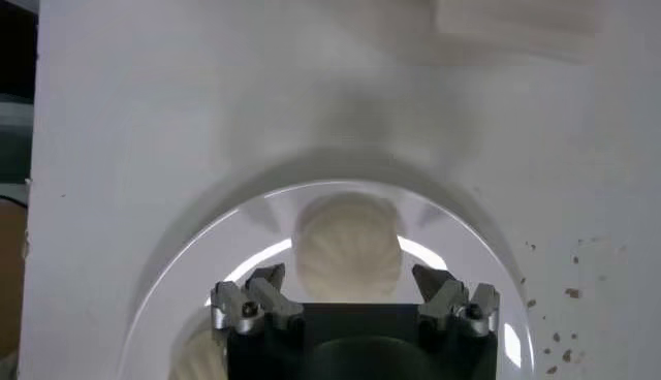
> Along the viewing direction, how far away is point (38, 75)?
24.4 cm
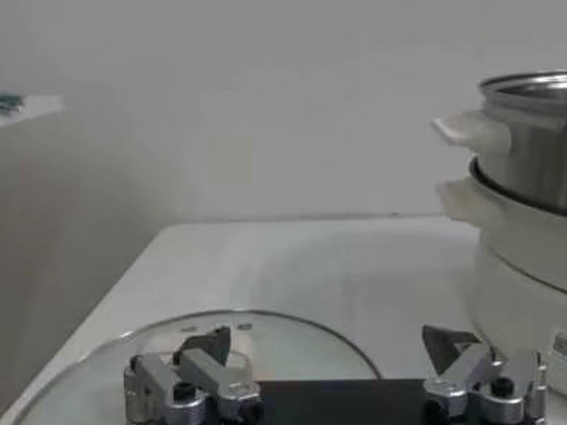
> Along the viewing direction, how far away is point (354, 171)?
71.5 cm
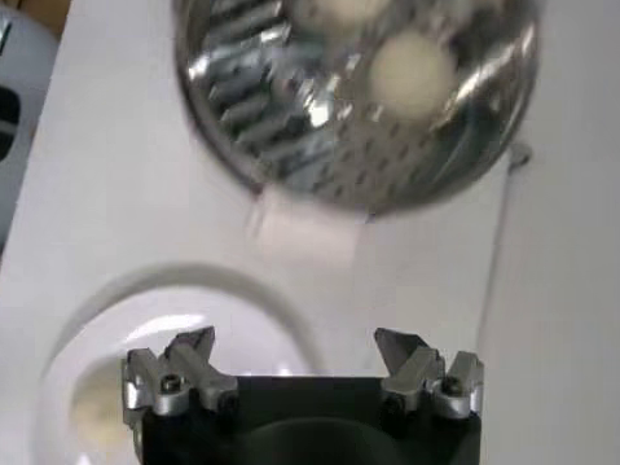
> Along the viewing direction, how far away is point (297, 121)?
38.0 cm
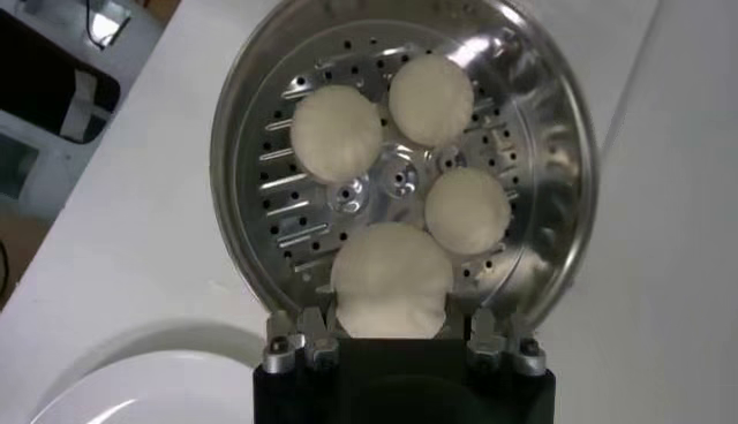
> Along the viewing direction, how far away is point (519, 277)?
33.2 cm
